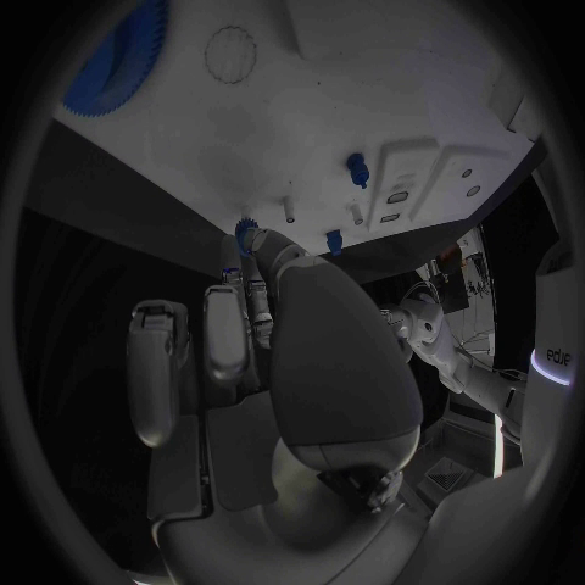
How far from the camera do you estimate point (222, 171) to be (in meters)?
0.099

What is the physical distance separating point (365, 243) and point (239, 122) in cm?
25.3

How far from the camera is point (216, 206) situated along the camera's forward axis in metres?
0.131

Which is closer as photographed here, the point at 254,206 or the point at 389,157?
the point at 389,157

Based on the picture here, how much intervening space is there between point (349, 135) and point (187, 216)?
149mm

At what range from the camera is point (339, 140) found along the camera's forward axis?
9.1 cm

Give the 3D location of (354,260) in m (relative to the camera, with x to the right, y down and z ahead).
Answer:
(0.148, -0.057, 0.346)

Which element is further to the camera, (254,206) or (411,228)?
(411,228)

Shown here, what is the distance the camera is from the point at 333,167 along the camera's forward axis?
0.113m

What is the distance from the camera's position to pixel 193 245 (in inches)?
7.39

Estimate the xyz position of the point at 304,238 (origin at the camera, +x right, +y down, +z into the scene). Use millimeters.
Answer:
(22, -59, 217)

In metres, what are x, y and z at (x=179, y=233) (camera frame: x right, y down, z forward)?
(-0.123, -0.053, 0.157)

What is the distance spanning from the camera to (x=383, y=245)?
284 mm

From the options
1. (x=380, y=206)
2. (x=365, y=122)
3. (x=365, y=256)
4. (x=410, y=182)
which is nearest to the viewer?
(x=365, y=122)

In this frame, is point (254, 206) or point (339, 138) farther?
point (254, 206)

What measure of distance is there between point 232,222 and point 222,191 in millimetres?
40

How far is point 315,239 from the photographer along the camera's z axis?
0.225 metres

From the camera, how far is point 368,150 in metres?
0.098

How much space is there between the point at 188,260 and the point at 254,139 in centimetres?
19.3

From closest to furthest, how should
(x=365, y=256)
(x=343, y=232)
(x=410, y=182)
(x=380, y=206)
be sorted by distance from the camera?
(x=410, y=182), (x=380, y=206), (x=343, y=232), (x=365, y=256)

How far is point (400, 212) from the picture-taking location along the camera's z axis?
0.538 ft

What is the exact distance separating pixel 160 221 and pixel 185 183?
6.1 centimetres

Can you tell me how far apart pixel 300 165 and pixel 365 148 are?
0.167 ft
